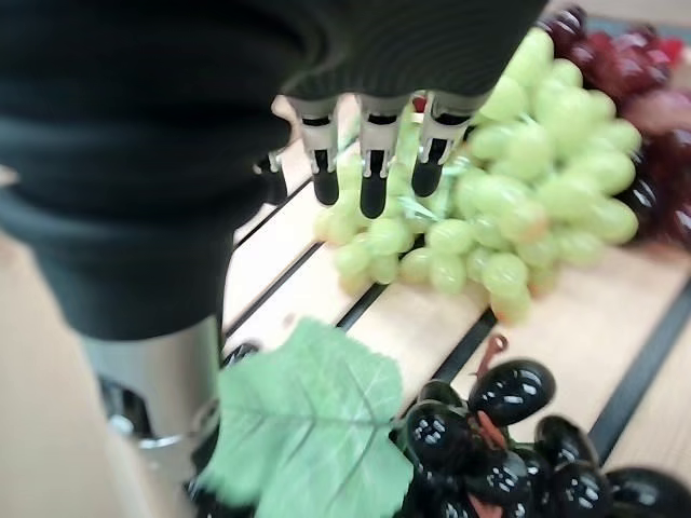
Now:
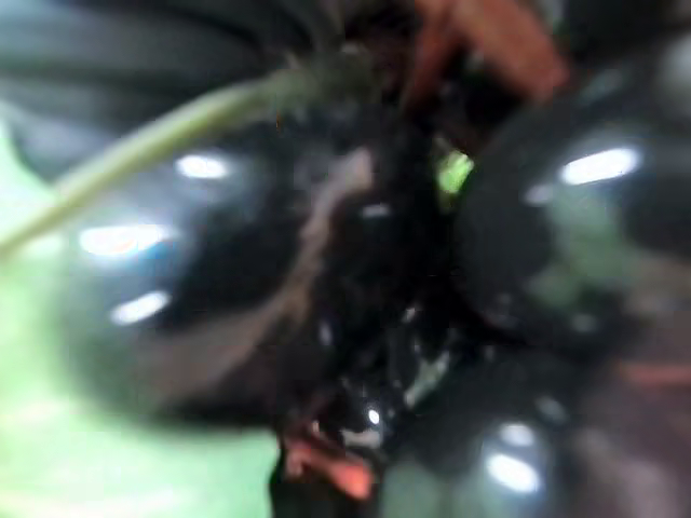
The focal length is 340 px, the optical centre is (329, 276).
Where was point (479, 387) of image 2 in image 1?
on the gripper
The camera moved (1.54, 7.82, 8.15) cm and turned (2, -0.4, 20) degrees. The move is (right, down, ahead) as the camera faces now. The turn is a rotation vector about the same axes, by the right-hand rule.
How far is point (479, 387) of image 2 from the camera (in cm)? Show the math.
Match in image 1: it moves with the camera, so can't triangulate
Depth by eye ≈ 5.1 cm
